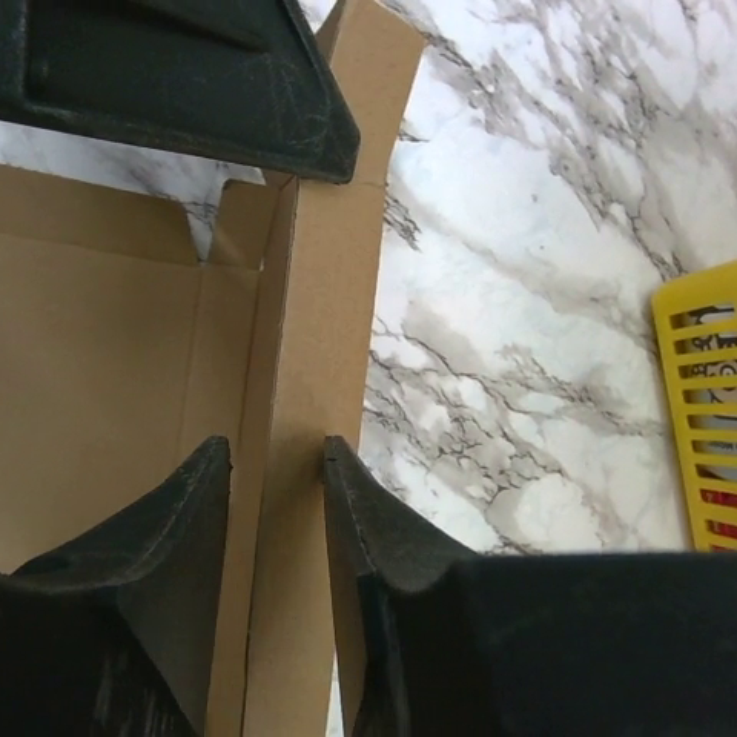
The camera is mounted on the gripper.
**right of the claw: the basket at (719, 318)? Reply YES or NO.**
YES

**The cardboard at (23, 341): how far in front of the fingers, along the direction the hand points? [centimetres] Reply in plain English.**
For the fingertips to be even with the cardboard at (23, 341), the arm must advance 9.4cm.

**Would a move to the left bring the gripper in line with the cardboard at (23, 341)? Reply YES or NO.**
YES

